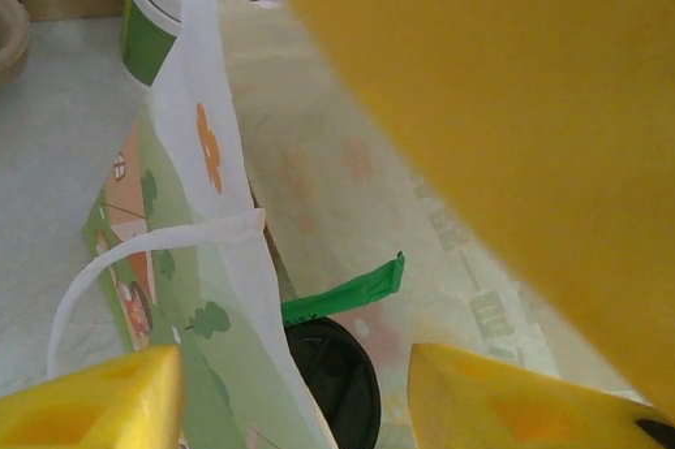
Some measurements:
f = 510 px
Which is more near to the fingers, the green strip at <372, 286> or the black lid at <338, 371>?
Answer:
The green strip
